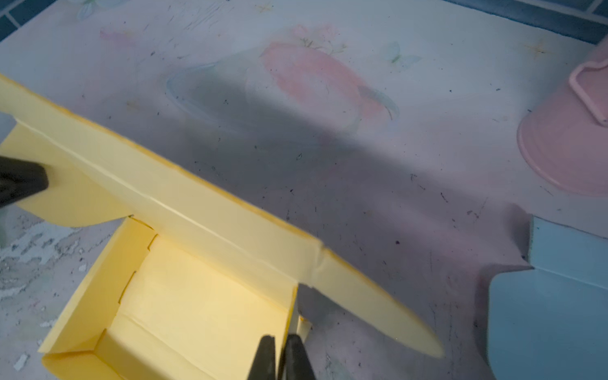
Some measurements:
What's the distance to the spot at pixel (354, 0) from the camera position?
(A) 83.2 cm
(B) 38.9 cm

(B)

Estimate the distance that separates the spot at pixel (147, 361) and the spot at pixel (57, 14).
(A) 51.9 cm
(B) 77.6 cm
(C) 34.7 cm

(A)

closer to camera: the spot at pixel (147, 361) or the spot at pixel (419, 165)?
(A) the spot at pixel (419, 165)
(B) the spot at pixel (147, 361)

(B)

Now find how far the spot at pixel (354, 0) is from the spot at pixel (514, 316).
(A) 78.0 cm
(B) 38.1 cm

(B)

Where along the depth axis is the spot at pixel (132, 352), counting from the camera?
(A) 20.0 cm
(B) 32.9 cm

(A)

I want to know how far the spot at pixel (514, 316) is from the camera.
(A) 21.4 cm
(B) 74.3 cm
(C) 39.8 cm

(A)

